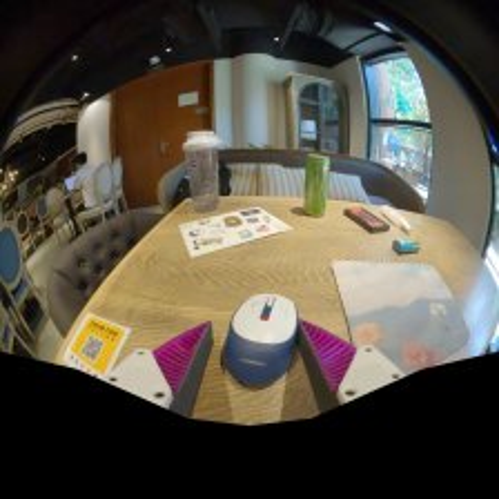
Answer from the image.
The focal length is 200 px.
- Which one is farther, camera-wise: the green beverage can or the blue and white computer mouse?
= green beverage can
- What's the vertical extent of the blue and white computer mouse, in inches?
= 1.7
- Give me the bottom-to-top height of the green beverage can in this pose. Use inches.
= 5.7
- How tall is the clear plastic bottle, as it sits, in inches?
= 8.2
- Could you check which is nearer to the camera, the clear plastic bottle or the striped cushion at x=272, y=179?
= clear plastic bottle
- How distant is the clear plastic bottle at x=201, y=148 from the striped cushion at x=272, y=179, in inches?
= 36.1
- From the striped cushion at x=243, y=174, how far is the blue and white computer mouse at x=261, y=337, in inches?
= 52.6
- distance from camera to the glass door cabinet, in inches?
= 78.1
